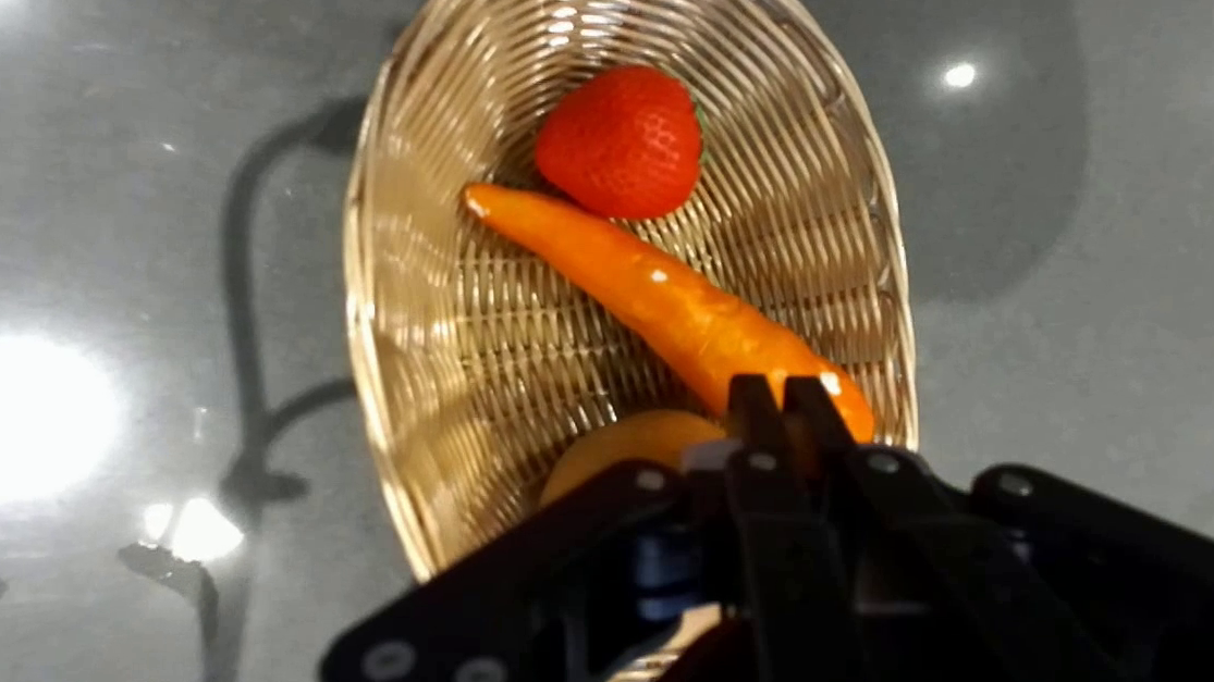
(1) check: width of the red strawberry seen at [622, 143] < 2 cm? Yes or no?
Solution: no
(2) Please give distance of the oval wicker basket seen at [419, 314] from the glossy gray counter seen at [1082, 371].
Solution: 29.5 cm
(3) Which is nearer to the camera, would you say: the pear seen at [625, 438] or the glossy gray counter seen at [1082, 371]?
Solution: the pear
